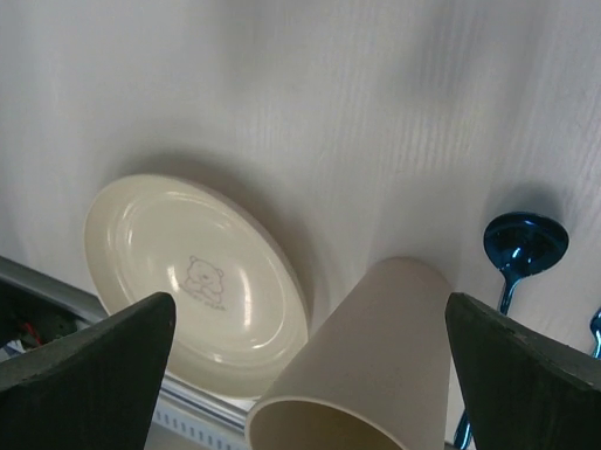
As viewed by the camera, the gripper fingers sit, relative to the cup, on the left.
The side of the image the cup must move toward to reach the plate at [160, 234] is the left.
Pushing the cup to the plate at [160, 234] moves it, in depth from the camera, farther
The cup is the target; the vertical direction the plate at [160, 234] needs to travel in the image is down.
